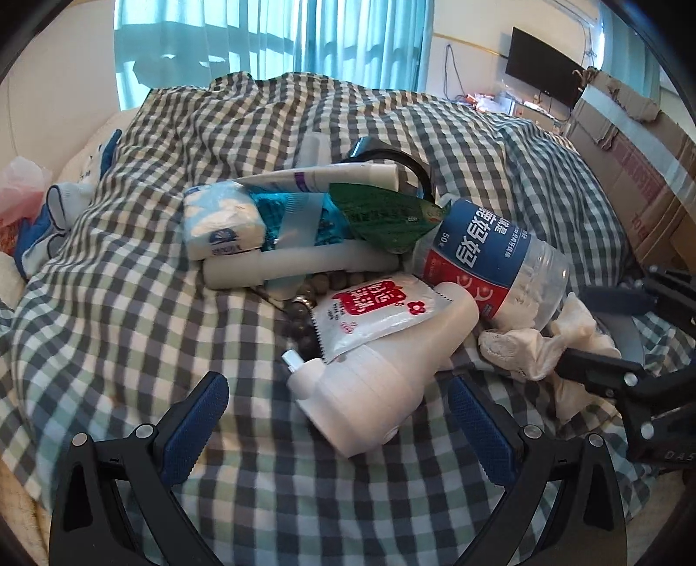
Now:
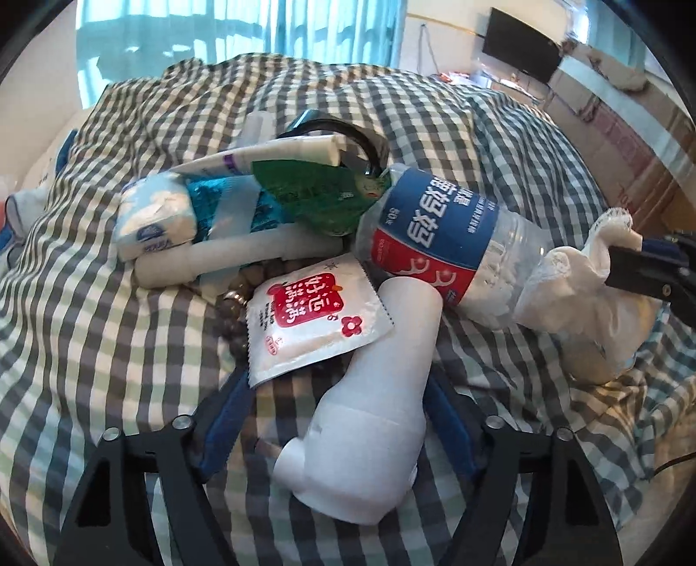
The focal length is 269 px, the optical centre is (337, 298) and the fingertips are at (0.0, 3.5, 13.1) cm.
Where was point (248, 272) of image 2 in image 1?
[314, 280]
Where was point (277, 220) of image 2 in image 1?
[339, 236]
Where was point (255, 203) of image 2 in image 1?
[319, 219]
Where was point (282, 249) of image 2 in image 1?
[348, 262]
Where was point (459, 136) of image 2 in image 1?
[494, 167]
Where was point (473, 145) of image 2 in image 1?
[506, 175]
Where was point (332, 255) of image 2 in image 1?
[391, 270]
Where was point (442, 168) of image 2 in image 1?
[480, 197]
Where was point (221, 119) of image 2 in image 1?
[276, 136]
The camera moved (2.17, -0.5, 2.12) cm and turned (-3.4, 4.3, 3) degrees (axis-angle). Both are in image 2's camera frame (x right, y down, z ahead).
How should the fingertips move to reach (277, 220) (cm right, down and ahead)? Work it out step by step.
Match in image 1: (339, 236)
Lens distortion: small
With the camera's turn undone = (339, 236) rotated by (3.4, -4.3, -3) degrees = (315, 219)
Parallax in x = 315 − 277 = 38 px
Pixels from centre = 315 − 337 = -22 px
Depth = (focal length × move right − pixels from centre × move ahead) ÷ parallax = (269 × 2.17 − (-22) × 2.12) ÷ 38 = (583.73 − (-46.64)) ÷ 38 = 630.37 ÷ 38 = 16.6 cm
Right of the camera ≈ -3.9 cm
Down from the camera ≈ -5.1 cm
From the fingertips = (right, down, depth) − fingertips = (-3.9, -5.1, 16.6) − (0.0, 3.5, 13.1) = (-3.9, -8.6, 3.5) cm
Would the fingertips close on that exact spot? no
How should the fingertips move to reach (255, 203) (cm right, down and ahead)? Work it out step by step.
Match in image 1: (319, 219)
Lens distortion: too large to triangulate
Depth by eye ≈ 15.9 cm
Right of the camera ≈ -5.2 cm
Down from the camera ≈ -6.1 cm
From the fingertips = (right, down, depth) − fingertips = (-5.2, -6.1, 15.9) − (0.0, 3.5, 13.1) = (-5.2, -9.6, 2.8) cm
Would the fingertips close on that exact spot? no
